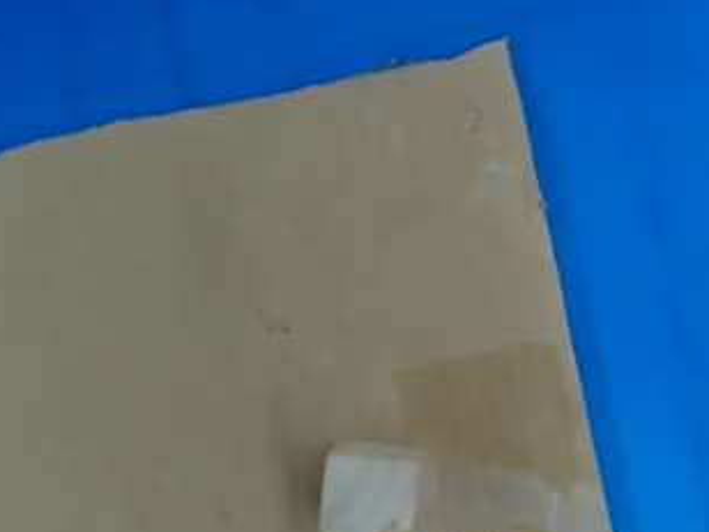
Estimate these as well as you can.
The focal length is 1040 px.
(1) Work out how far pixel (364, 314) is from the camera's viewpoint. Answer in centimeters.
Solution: 38.0 cm
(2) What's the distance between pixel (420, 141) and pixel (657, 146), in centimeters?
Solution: 8.6 cm
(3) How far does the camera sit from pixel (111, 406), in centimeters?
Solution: 39.2 cm
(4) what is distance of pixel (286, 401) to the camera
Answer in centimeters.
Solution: 38.3 cm
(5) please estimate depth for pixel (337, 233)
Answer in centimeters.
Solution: 38.3 cm
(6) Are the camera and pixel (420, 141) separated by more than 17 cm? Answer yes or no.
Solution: yes
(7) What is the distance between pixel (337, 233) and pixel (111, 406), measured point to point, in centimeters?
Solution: 10.4 cm
